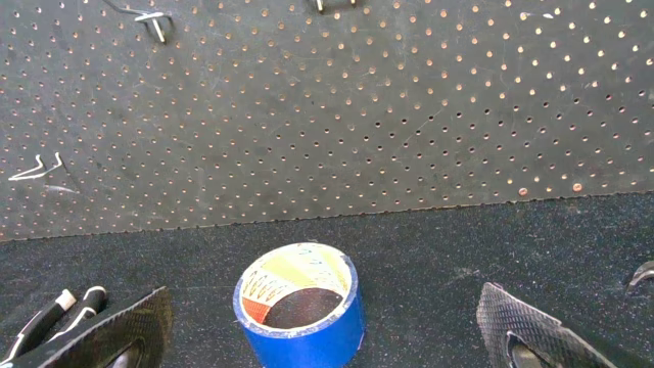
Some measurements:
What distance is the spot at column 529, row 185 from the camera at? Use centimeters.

34.2cm

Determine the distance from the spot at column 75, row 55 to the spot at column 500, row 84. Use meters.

0.414m

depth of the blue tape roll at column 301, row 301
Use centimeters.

29.3cm

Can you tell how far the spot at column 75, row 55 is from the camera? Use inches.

13.2in

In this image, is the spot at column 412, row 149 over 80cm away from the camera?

No

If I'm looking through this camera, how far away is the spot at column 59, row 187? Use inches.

16.4in

